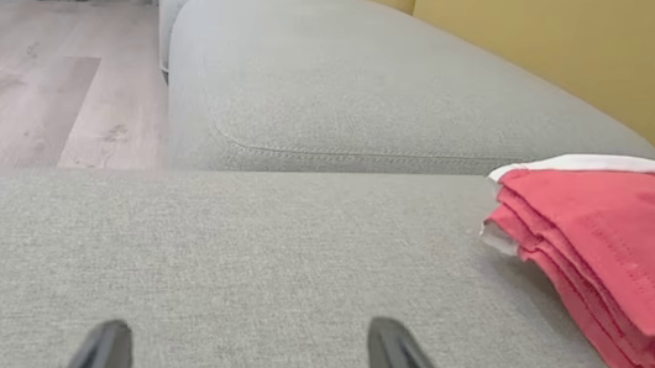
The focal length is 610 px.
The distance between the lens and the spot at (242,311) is 25.5 centimetres.
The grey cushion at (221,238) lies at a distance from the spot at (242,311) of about 7.0 centimetres.
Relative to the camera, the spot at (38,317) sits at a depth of 23.1 centimetres.
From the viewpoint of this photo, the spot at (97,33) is 269.7 centimetres away.
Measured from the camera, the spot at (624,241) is 26.3 centimetres away.
